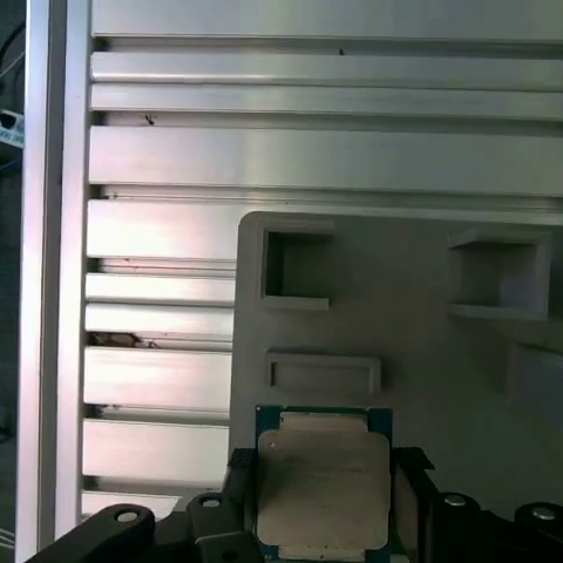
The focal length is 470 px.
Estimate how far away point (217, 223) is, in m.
0.246
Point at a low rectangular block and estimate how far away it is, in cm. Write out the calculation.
Pixel: (324, 372)
Opposite edges: (268, 369), (380, 377)
Size in pixels = √((380 - 268)² + (377 - 369)²) = 112 px
True size ≈ 5.5 cm
Depth = focal length × true size / size in pixels = 470 × 5.5 / 112 = 23.1 cm
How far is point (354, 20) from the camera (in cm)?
24.2
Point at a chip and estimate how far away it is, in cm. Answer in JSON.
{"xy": [324, 488], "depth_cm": 14.9}
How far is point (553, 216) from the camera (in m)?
0.240
